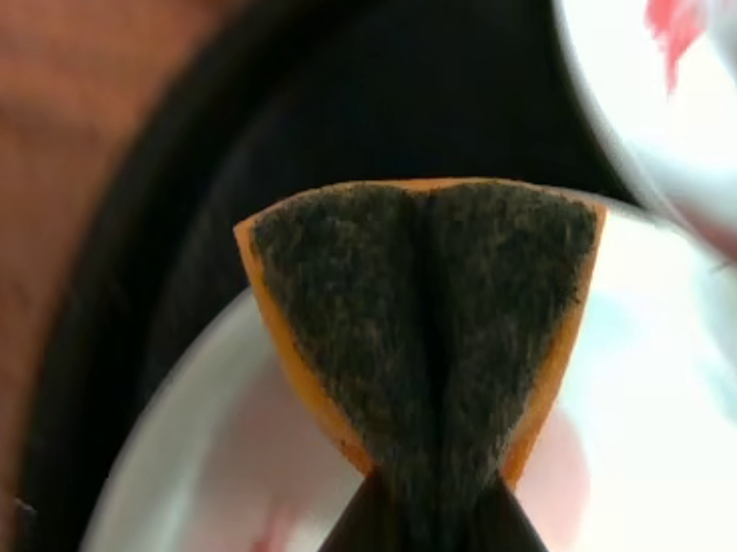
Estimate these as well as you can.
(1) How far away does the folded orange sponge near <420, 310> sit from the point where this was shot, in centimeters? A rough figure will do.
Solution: 9 cm
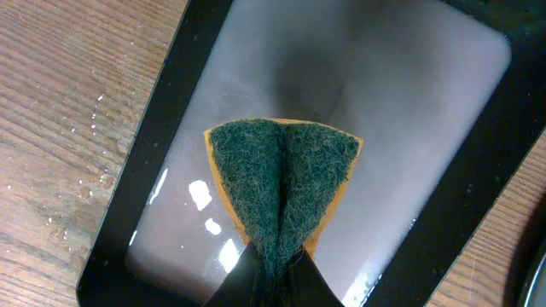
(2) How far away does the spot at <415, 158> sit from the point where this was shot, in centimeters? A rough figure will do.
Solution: 18 cm
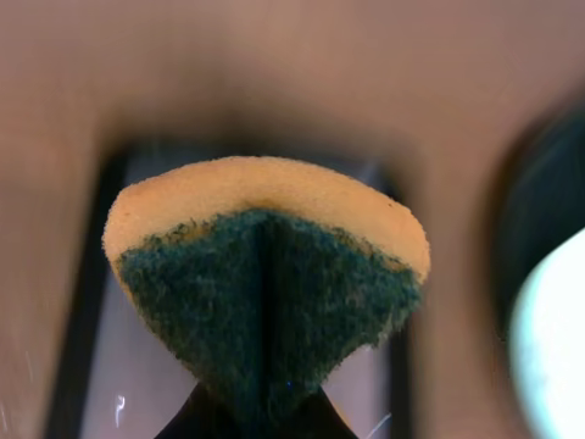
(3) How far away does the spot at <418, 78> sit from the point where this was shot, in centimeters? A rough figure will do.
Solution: 35 cm
